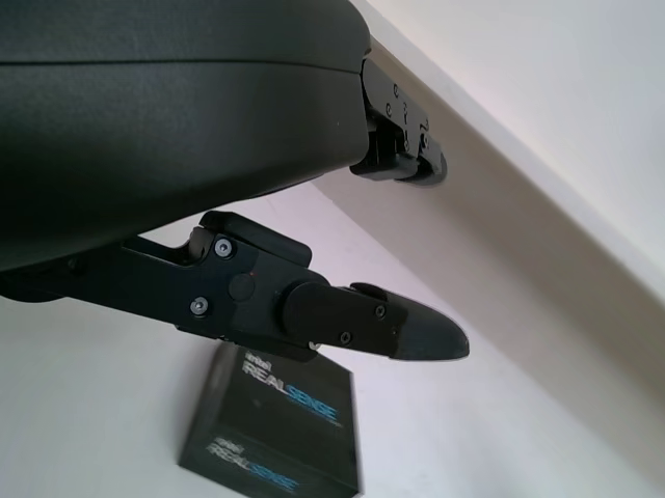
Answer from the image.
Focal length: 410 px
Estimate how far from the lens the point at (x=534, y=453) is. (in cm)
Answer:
about 37.9 centimetres
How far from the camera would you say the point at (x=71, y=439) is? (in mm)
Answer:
about 173 millimetres
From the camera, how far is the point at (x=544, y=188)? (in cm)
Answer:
about 38.5 centimetres
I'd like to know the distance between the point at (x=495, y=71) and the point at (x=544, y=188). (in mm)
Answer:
about 125 millimetres
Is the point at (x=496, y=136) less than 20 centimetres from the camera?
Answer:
no
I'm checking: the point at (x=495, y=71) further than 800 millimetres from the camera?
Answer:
no
